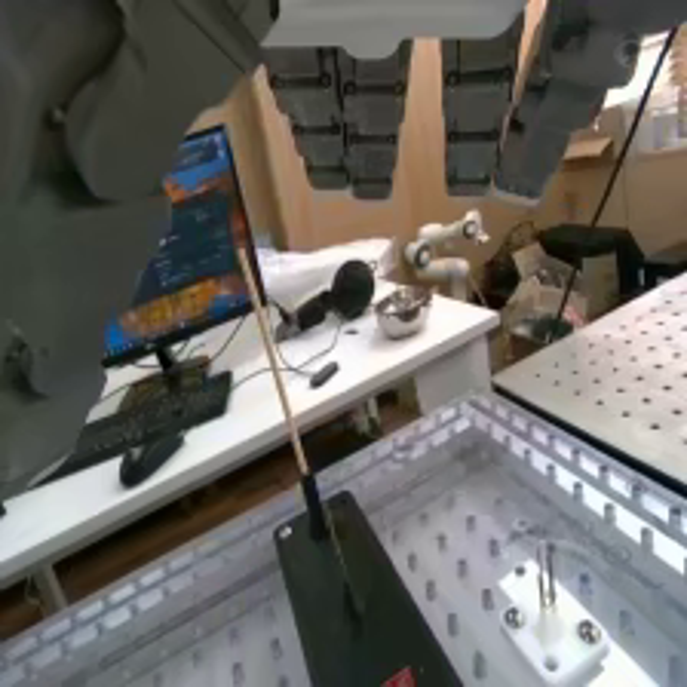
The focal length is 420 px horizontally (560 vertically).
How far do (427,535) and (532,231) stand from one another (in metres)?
3.13

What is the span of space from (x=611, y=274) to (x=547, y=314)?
33.8cm

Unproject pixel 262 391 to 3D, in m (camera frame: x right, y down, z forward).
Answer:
(-0.166, 0.072, 0.814)

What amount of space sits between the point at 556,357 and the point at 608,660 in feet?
0.99

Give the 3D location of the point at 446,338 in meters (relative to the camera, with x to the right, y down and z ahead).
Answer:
(0.180, -0.004, 0.773)

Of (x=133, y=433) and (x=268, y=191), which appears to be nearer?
(x=133, y=433)

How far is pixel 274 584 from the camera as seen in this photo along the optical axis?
0.31 meters

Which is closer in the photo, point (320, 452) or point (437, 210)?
point (320, 452)

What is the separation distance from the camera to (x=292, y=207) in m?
2.45

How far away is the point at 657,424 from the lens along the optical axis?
1.088 feet

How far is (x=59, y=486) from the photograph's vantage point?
72.1 centimetres

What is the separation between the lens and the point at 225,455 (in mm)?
661

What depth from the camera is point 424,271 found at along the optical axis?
103.79 inches

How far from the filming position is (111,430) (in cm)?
81.5

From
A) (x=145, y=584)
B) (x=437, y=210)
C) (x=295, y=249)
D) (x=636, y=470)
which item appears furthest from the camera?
(x=437, y=210)

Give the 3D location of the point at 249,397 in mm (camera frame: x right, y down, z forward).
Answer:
(-188, 80, 805)

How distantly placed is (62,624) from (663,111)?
9.846 ft

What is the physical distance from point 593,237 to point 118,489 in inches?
90.67

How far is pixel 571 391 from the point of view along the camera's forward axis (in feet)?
1.33

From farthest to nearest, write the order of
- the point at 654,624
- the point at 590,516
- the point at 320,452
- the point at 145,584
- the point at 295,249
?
the point at 295,249 > the point at 320,452 > the point at 145,584 > the point at 590,516 > the point at 654,624

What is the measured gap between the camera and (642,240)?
2509 mm

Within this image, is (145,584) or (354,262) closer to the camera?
(145,584)

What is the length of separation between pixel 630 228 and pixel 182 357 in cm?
268.1
